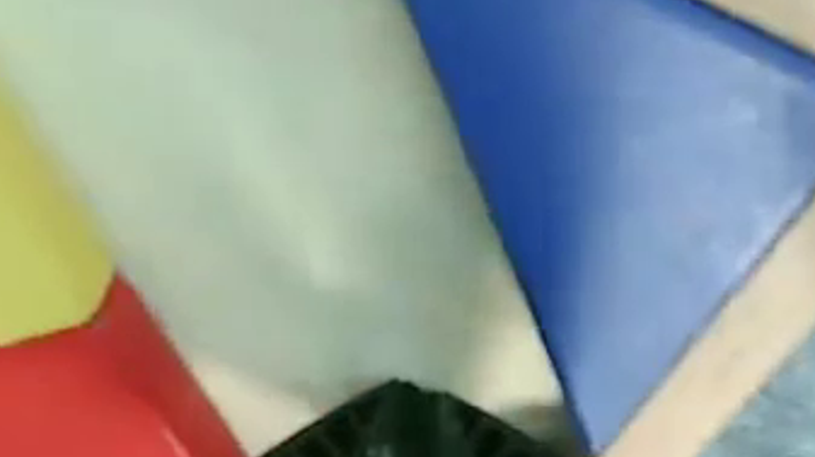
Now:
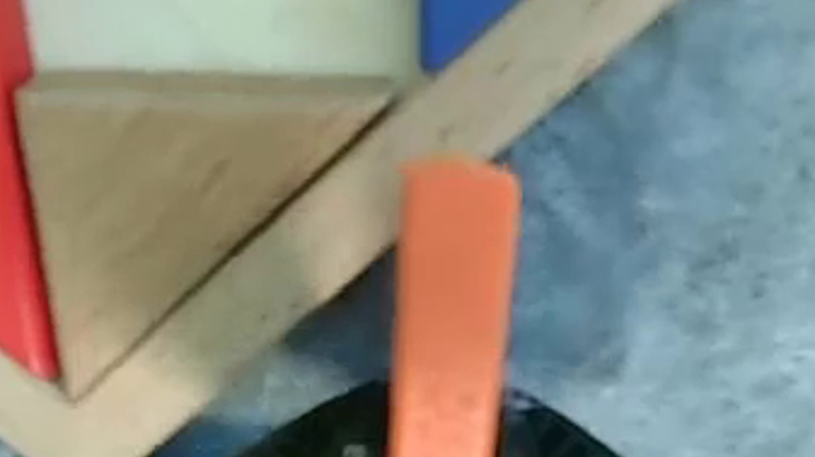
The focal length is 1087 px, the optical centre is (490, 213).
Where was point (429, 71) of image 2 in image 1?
[595, 453]
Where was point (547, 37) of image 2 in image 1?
[690, 403]
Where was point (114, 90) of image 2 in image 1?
out of view
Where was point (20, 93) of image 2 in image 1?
out of view
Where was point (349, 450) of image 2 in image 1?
on the gripper
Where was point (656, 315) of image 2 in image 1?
out of view
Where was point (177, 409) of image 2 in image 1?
out of view
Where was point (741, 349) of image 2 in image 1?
out of view
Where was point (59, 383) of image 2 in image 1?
out of view
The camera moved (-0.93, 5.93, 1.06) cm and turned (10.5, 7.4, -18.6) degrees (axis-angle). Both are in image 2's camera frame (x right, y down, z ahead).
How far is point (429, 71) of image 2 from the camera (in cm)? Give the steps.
Match in image 1: (595, 453)
Lens distortion: small
With the camera's turn undone = (595, 453) rotated by (-10.5, -7.4, 18.6) degrees = (338, 670)
Parallax in y = 670 - 71 = 599 px
Pixels from centre = 670 - 213 = 457 px
Depth = (focal length · move down - pixels from centre · move ahead) / parallax = (1087 · 5.93 - 457 · 1.06) / 599 = (6445.91 - 484.42) / 599 = 5961.49 / 599 = 10.0 cm
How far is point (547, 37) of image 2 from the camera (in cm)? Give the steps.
Match in image 1: (690, 403)
Lens distortion: small
With the camera's turn undone = (690, 403) rotated by (-10.5, -7.4, 18.6) degrees = (450, 645)
Parallax in y = 645 - 37 = 608 px
Pixels from centre = 645 - 213 = 432 px
Depth = (focal length · move down - pixels from centre · move ahead) / parallax = (1087 · 5.93 - 432 · 1.06) / 608 = (6445.91 - 457.92) / 608 = 5987.99 / 608 = 9.8 cm
